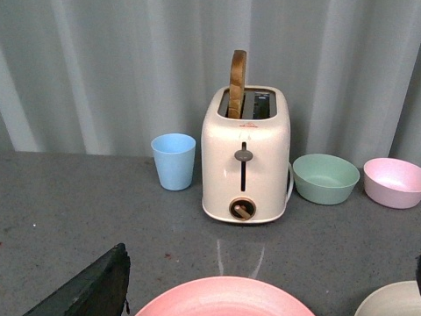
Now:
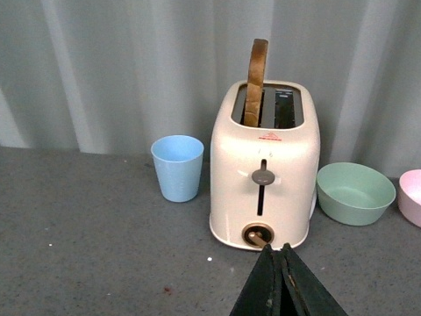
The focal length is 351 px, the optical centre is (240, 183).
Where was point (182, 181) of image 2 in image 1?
[178, 171]
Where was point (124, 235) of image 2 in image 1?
[129, 217]
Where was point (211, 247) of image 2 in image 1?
[204, 223]
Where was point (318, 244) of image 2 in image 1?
[295, 219]
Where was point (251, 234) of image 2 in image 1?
[236, 207]
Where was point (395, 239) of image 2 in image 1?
[360, 214]
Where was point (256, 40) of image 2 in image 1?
[236, 51]
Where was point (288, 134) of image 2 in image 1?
[264, 123]
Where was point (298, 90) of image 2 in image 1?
[274, 92]
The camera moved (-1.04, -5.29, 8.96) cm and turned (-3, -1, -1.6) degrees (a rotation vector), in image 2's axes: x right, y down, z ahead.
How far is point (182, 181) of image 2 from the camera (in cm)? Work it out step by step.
Same point in image 1: (178, 171)
Lens distortion: small
With the camera's turn undone = (178, 171) rotated by (3, 1, 1.6) degrees = (185, 151)
Disparity in y = 151 - 181 = -30 px
Pixels from centre = 151 - 183 = -32 px
Depth = (focal length * move down - pixels from centre * move ahead) / disparity = (351 * (-5.29) - (-32) * 8.96) / (-30) = (-1856.79 - (-286.72)) / (-30) = -1570.07 / (-30) = 52.3 cm
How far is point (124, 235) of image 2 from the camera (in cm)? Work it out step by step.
Same point in image 1: (129, 217)
Lens distortion: small
With the camera's turn undone = (129, 217) rotated by (3, 1, 1.6) degrees = (135, 195)
Disparity in y = 195 - 235 = -40 px
Pixels from centre = 195 - 183 = 12 px
Depth = (focal length * move down - pixels from centre * move ahead) / disparity = (351 * (-5.29) - 12 * 8.96) / (-40) = (-1856.79 - 107.52) / (-40) = -1964.31 / (-40) = 49.1 cm
